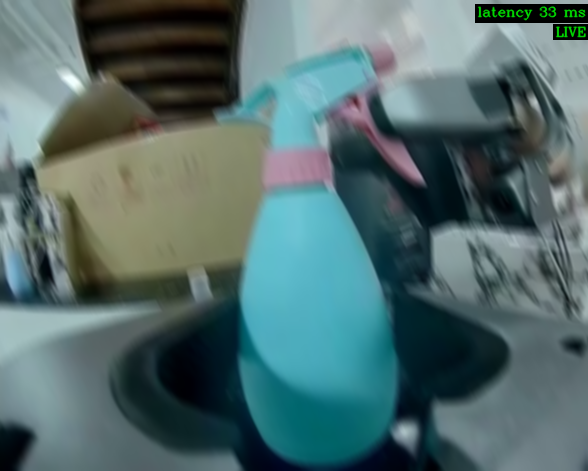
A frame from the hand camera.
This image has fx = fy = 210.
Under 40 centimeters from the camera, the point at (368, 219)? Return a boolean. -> False
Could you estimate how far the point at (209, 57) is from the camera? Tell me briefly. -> Depth: 137.8 centimeters.
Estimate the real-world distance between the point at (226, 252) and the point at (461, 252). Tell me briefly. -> Roughly 62.2 centimeters in a straight line.
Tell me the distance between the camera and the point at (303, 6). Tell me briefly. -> It's about 54.5 centimeters away.
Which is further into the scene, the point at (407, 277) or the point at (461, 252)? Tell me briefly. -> The point at (407, 277) is further away.
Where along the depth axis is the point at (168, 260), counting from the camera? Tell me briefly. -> The depth is 39.1 centimeters.
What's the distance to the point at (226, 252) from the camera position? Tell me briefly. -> 41.5 centimeters or so.
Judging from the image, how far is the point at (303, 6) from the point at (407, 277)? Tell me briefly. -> That's roughly 131.6 centimeters.
